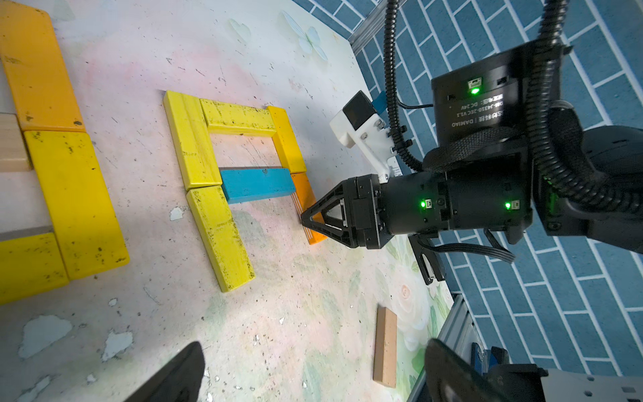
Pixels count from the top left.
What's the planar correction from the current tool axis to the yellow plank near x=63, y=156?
16.3 centimetres left and 5.4 centimetres up in the gripper's frame.
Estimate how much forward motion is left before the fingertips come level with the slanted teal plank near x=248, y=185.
16.4 centimetres forward.
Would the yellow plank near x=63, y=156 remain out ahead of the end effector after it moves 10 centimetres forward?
Nope
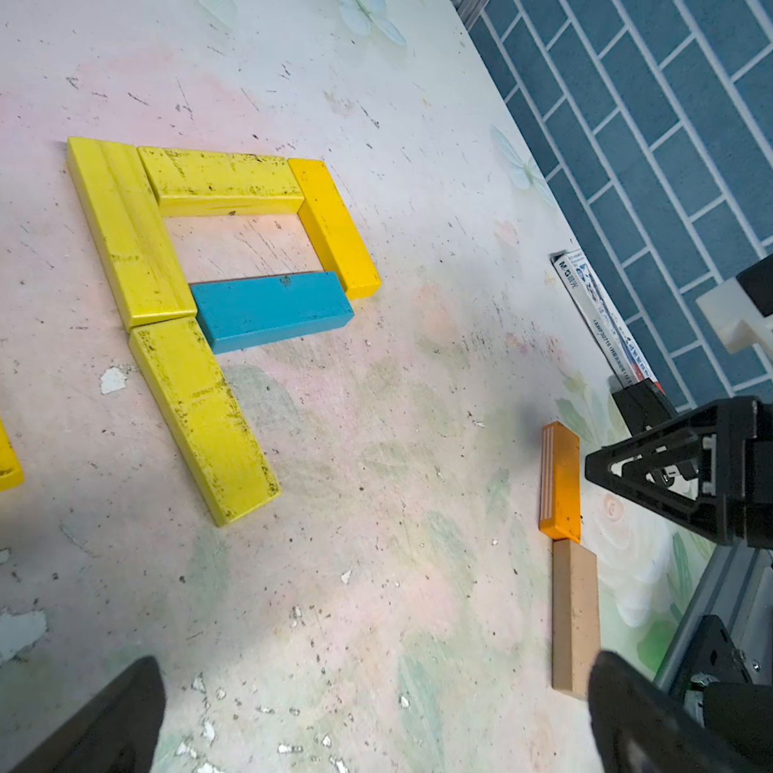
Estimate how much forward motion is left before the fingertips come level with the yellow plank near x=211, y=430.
10.4 centimetres forward.
